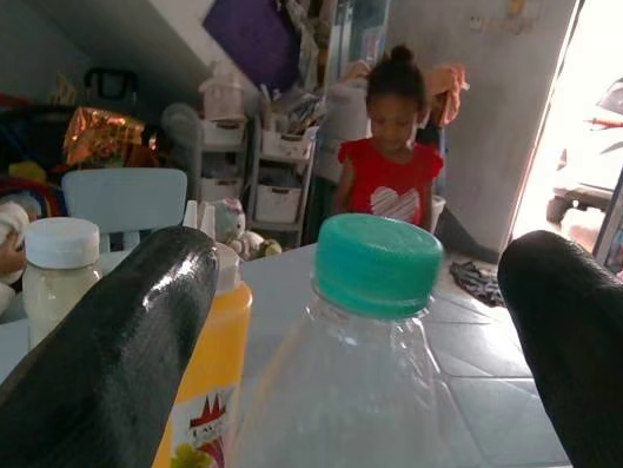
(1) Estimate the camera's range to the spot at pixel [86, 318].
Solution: Close to 2.6 in.
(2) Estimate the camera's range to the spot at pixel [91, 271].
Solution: Close to 11.4 in.
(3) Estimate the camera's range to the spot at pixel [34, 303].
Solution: Close to 10.9 in.
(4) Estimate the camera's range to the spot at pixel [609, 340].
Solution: Close to 2.7 in.
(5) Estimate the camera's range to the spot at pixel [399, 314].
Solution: Close to 4.1 in.
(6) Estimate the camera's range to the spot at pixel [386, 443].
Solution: Close to 4.6 in.
